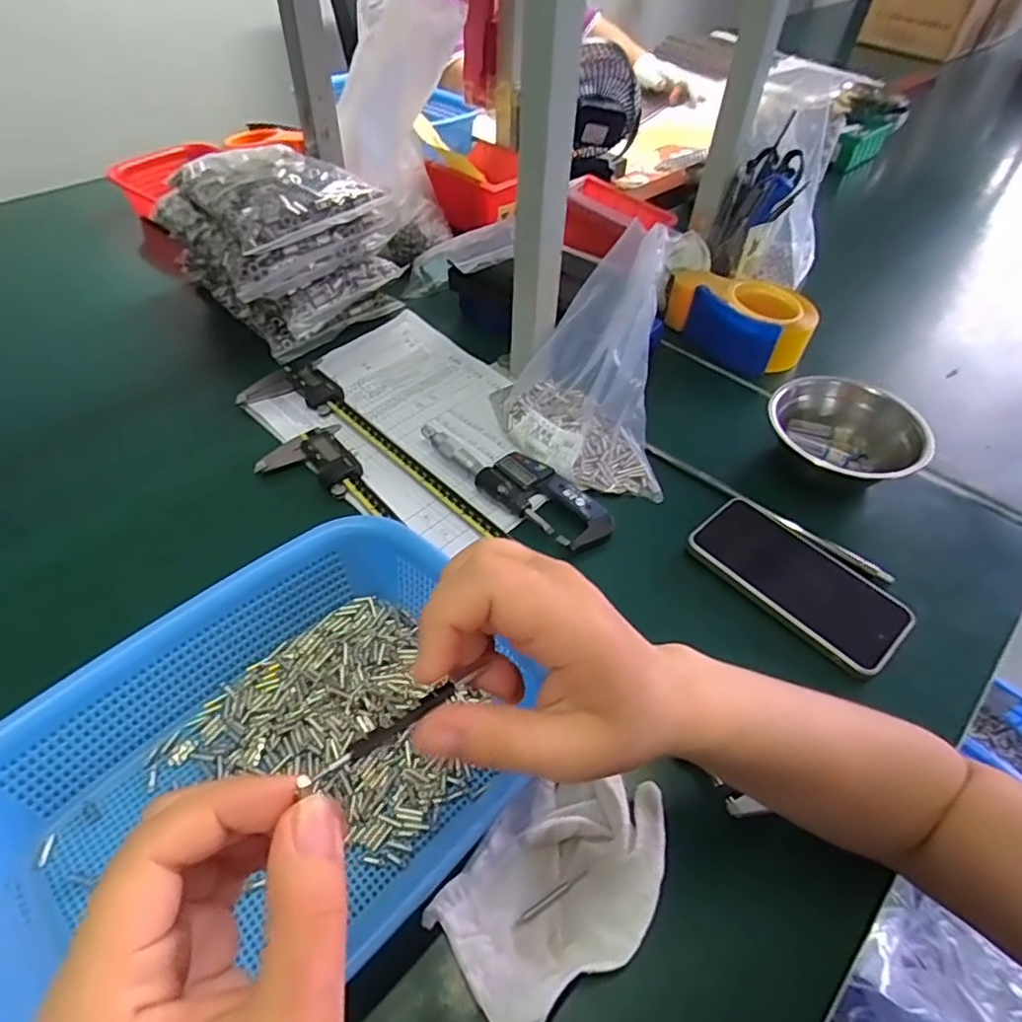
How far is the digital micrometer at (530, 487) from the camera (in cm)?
52.4
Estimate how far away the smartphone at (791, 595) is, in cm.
46.3
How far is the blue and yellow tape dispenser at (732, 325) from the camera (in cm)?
67.7
